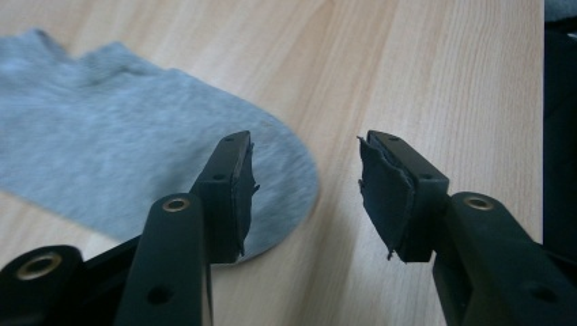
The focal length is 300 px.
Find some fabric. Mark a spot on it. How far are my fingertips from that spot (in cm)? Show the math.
Where the fingertips would meet: at (314, 168), depth ≈ 11.2 cm
Fabric: at (114, 124), depth ≈ 14.4 cm
Ahead = object depth − fingertip depth = 14.4 − 11.2 = 3.2 cm
Right of the fingertips ≈ -9.5 cm
Down from the fingertips ≈ -2.1 cm
Distance = √(ahead² + right² + down²) = √(3.2² + (-9.5)² + (-2.1)²) = 10.2 cm
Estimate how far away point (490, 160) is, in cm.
13.6
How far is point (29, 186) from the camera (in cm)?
13.1
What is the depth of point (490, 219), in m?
0.063
